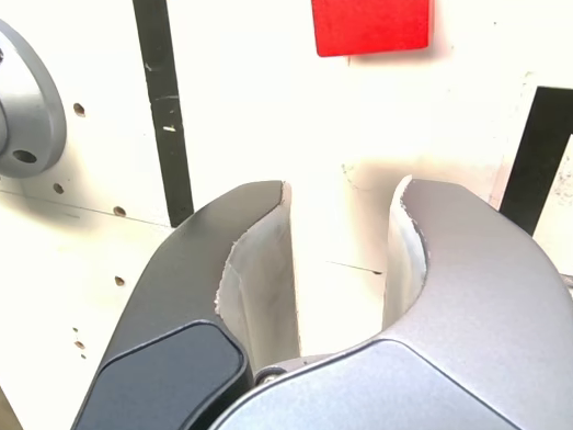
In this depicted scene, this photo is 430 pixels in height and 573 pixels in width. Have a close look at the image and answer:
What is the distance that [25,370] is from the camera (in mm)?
462

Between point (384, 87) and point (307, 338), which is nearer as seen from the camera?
point (384, 87)

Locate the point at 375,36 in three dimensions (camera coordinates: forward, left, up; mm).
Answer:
(150, -31, 62)

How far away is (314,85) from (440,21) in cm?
6.1

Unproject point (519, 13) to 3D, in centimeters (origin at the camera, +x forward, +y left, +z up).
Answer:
(16.6, -9.1, 7.8)

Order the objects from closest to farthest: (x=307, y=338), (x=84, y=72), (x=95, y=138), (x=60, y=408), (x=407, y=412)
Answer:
(x=407, y=412) → (x=84, y=72) → (x=95, y=138) → (x=307, y=338) → (x=60, y=408)

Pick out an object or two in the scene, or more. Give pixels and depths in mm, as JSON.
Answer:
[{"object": "strip", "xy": [164, 105], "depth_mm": 240}, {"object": "red cube", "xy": [368, 7], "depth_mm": 146}]

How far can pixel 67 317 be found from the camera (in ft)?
1.25

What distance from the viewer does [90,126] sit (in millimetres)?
265

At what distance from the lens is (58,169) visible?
0.956 ft

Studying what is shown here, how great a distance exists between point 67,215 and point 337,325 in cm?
21.0

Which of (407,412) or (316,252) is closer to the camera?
(407,412)

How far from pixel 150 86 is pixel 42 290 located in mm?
239

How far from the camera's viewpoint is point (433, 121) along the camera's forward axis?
196 mm

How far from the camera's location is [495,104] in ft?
0.60

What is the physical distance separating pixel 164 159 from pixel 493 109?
0.18 meters

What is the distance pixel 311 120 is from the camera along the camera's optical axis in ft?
0.71

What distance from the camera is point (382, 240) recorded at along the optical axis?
0.23 metres
